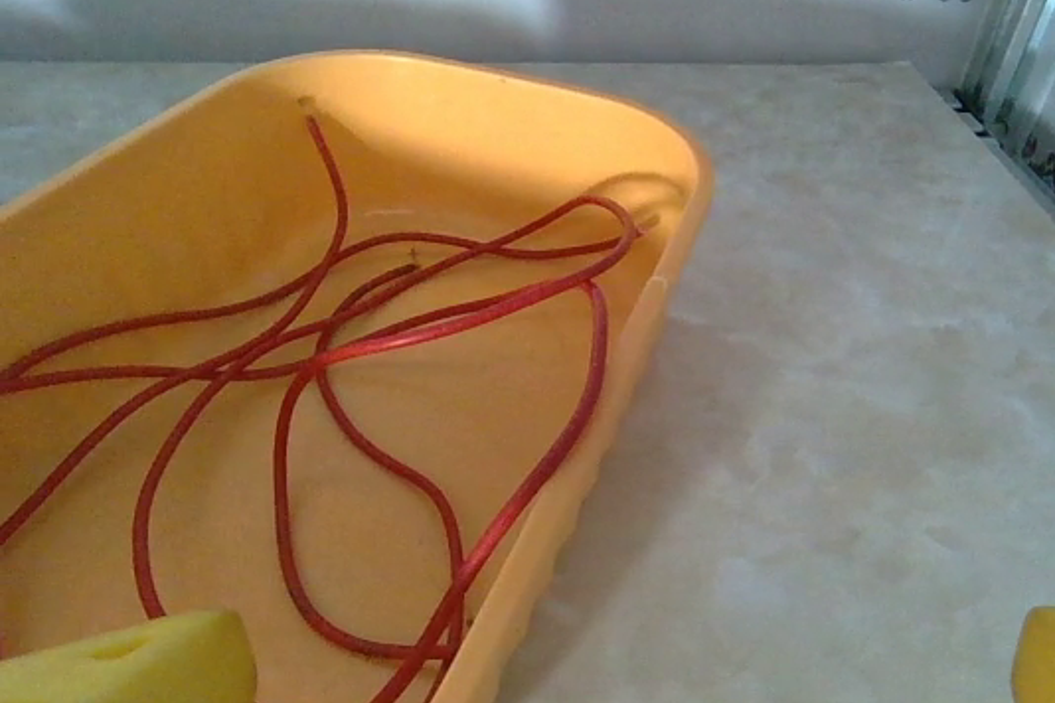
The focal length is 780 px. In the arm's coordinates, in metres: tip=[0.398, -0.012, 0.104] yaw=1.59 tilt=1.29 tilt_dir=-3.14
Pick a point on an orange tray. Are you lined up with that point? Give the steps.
Orange tray: pixel (672, 170)
Going straight down, the gripper lands: below the image
Offset right in the image ≈ 0.015 m
Offset up in the image ≈ 0.177 m
Image right, in the arm's axes = (cos(yaw), sin(yaw)) = (cos(1.59), sin(1.59)) = (-0.019, 1.000)
Image up, in the arm's axes = (-sin(yaw), cos(yaw)) = (-1.000, -0.019)
Move = offset right × image right + offset up × image up = 0.015 × (-0.019, 1.000) + 0.177 × (-1.000, -0.019) = (-0.177, 0.012) m
Goal = tip + move = (0.398, -0.012) + (-0.177, 0.012) = (0.221, 0.000) m
Length of the move = √((-0.177)² + 0.012²) = 0.177 m
Lined up (within 0.02 m)? 0.177 ≥ 0.02, so no
